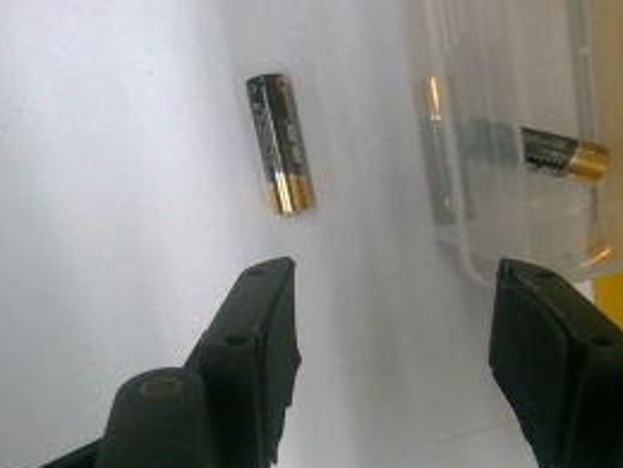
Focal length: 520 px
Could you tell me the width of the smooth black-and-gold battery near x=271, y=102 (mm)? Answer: around 16 mm
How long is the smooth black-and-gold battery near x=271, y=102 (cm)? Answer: around 4.8 cm
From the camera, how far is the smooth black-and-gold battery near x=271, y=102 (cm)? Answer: around 18.3 cm
